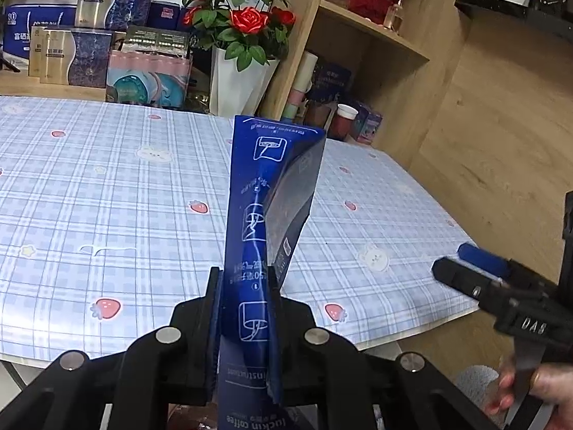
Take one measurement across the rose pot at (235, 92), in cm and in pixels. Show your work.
Physical span ≈ 14.0 cm
Edges: (211, 80), (264, 91)
Span in pixels = √((264 − 211)² + (91 − 80)²) = 54 px
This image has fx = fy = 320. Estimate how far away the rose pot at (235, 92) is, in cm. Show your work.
Distance from the camera = focal length × physical span ÷ span in pixels = 320 × 14.0 ÷ 54 = 83.0 cm
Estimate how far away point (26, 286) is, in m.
0.257
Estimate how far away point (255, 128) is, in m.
0.127
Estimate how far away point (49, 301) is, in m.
0.255
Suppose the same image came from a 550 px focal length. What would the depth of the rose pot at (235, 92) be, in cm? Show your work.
Distance from the camera = focal length × physical span ÷ span in pixels = 550 × 14.0 ÷ 54 = 142.6 cm
